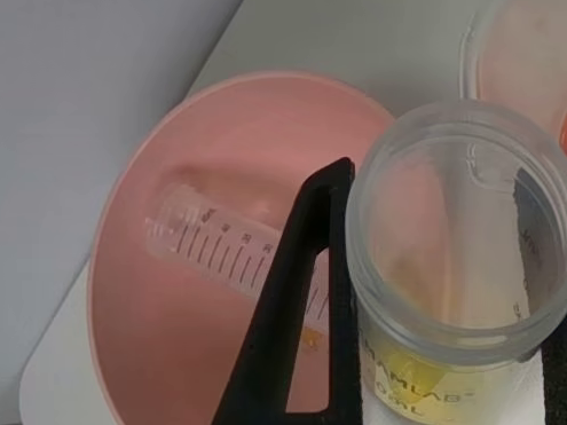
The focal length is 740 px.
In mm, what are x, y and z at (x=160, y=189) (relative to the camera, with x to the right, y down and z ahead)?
(-48, -9, 304)

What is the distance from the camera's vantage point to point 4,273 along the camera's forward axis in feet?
1.215

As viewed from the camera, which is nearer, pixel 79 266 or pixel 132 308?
pixel 132 308

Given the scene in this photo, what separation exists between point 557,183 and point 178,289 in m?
0.236

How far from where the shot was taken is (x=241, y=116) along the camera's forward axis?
287 millimetres

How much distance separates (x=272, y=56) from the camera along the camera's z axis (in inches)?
14.17

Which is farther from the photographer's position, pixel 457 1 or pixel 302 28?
pixel 302 28

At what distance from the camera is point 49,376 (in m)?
0.408

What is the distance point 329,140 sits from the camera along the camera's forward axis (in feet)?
0.941

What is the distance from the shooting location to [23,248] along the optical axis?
370mm

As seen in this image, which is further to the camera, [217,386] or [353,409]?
[217,386]

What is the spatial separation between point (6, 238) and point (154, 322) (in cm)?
9.7

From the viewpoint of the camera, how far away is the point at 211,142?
0.300 meters

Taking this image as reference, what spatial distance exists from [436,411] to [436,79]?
22.2 centimetres

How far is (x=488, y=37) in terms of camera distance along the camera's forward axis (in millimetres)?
193

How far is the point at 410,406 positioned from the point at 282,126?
7.44 inches

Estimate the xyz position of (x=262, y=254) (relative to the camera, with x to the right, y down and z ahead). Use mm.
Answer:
(-7, 16, 282)
